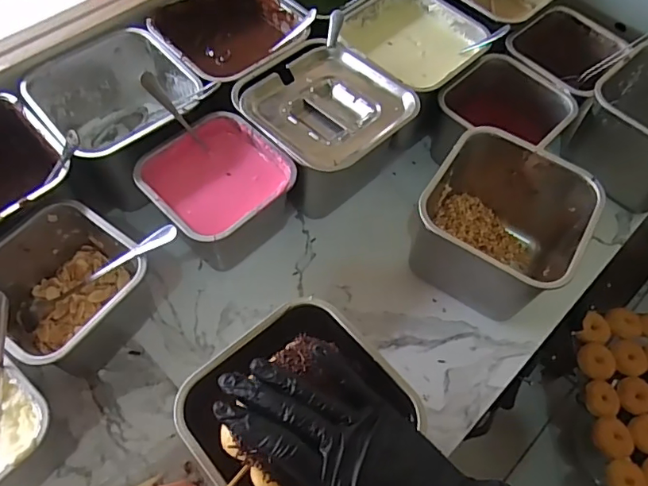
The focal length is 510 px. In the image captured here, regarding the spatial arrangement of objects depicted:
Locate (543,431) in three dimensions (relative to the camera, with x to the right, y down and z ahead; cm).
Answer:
(55.7, 47.9, 130.2)

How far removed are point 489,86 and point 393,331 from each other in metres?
0.300

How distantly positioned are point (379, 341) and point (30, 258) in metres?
0.324

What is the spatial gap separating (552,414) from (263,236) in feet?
3.717

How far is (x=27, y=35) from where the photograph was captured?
506 mm

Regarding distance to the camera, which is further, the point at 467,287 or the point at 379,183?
the point at 379,183

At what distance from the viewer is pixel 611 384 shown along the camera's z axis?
1015 mm

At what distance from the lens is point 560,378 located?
1.348m

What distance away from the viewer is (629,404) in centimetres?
100.2

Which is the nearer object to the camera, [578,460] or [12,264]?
[12,264]

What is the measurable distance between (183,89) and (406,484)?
1.402 ft

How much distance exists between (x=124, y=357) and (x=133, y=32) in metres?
0.322

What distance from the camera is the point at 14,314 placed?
46.6 cm

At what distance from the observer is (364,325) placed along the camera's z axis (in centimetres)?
49.8

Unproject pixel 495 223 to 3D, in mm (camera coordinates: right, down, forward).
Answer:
(182, -21, 547)

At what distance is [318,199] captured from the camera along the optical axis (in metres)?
0.524

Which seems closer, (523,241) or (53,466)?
(53,466)

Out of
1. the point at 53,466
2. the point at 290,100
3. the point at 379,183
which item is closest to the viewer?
the point at 53,466

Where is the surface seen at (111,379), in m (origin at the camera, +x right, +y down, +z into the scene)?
(-0.190, 0.122, 0.459)

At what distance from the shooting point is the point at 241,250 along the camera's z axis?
0.506 m

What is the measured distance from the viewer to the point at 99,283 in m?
0.476

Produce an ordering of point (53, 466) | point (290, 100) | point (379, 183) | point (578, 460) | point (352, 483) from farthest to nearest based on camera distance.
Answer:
point (578, 460)
point (379, 183)
point (290, 100)
point (53, 466)
point (352, 483)

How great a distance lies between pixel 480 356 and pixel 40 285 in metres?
0.417
